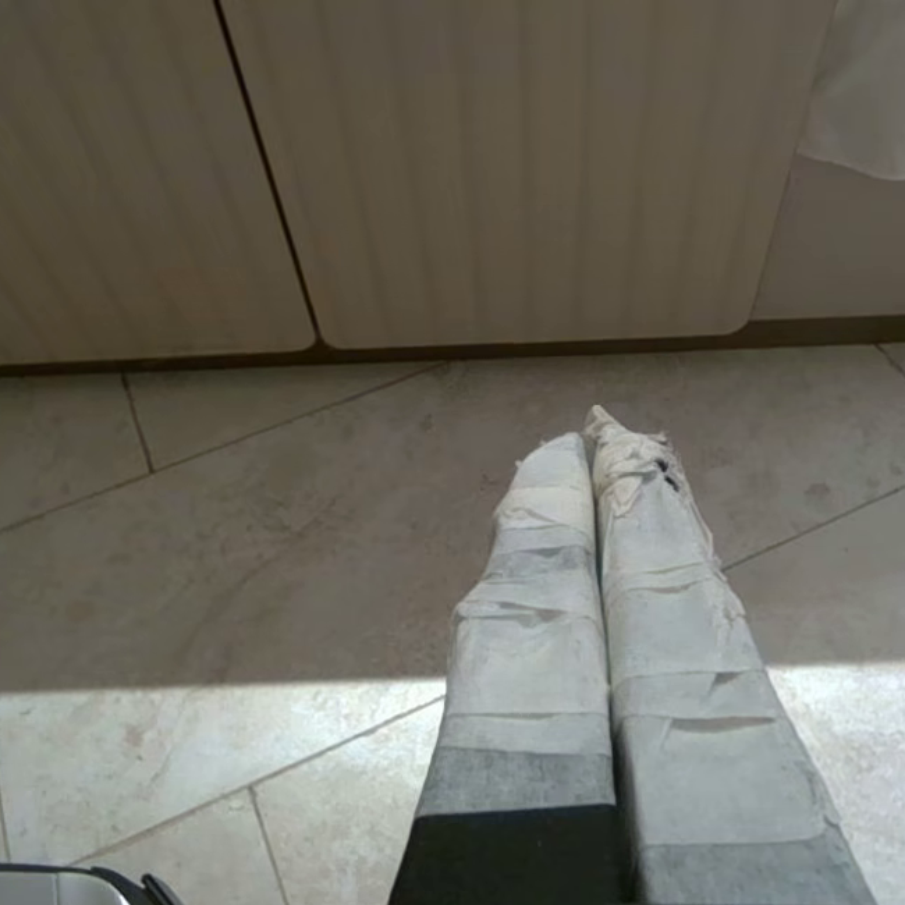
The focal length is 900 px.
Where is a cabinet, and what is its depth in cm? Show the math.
Location: (514, 166)
Edge pixels: (274, 175), (790, 175)
Apparent span = 790 − 274 = 516 px
Real span ≈ 41.7 cm
Distance from the camera = focal length × real span / apparent span = 900 × 41.7 / 516 = 72.7 cm
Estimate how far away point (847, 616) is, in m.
0.780
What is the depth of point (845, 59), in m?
0.653
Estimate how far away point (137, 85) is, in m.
0.649
